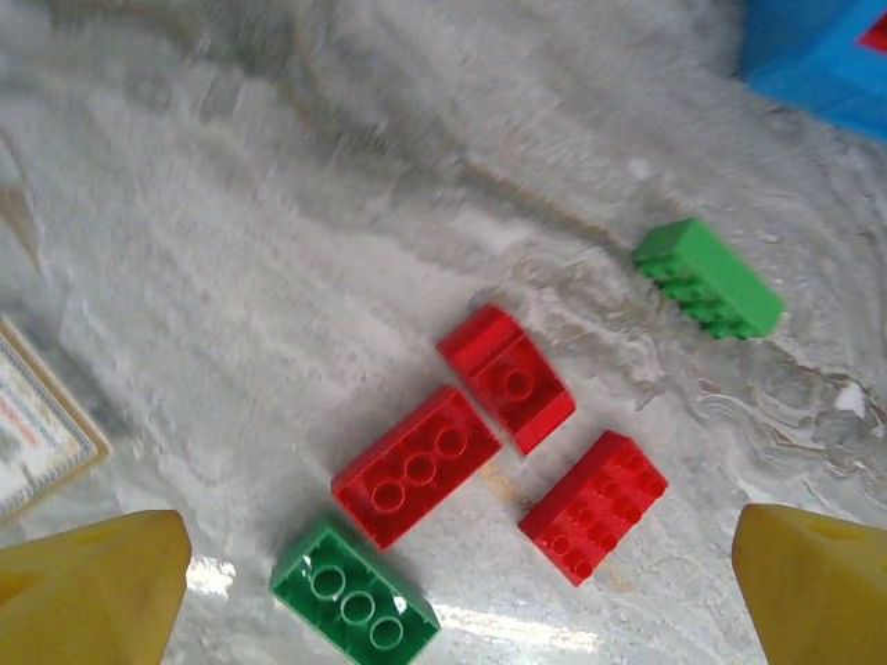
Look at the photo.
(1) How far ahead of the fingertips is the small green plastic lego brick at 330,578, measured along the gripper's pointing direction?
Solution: 8.1 centimeters
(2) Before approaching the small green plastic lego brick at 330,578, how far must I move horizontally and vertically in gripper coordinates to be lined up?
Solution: 4.9 centimeters left, then 10.6 centimeters down
